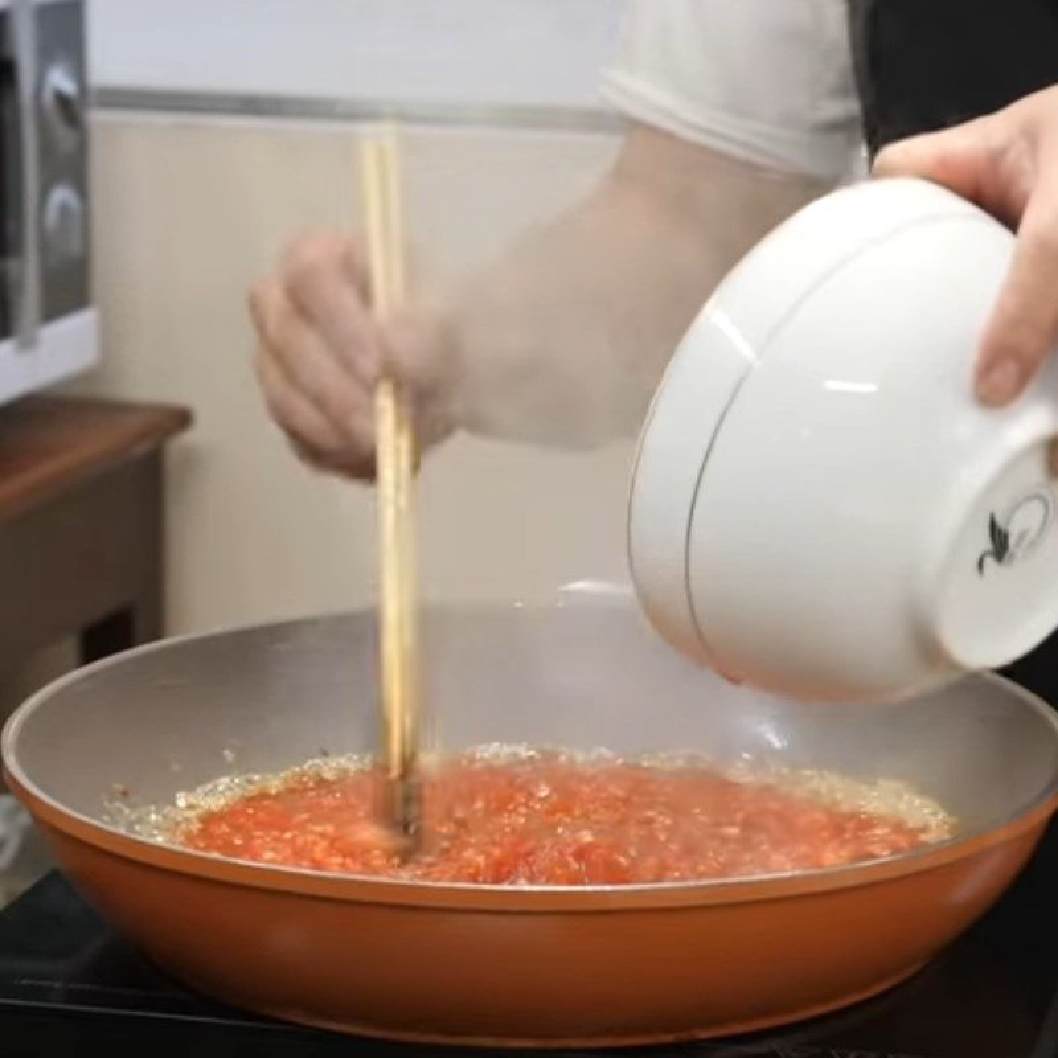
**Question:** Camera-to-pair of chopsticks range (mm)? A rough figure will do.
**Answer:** 972 mm

